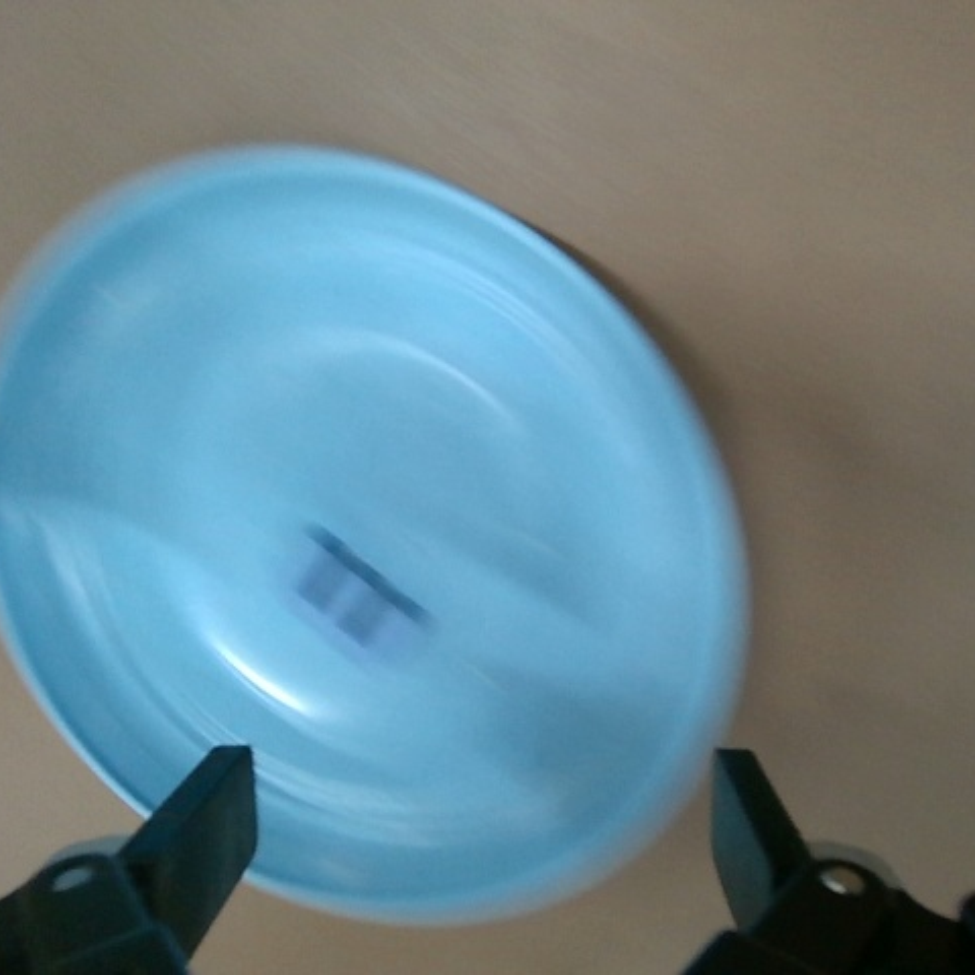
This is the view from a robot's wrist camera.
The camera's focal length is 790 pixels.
Along the gripper's pointing direction, the blue plate seen at column 344, row 488 lies ahead of the fingertips by 4.7 cm.
Relative to where the gripper currently aims, the blue plate seen at column 344, row 488 lies 3.9 cm left and 6.0 cm up.
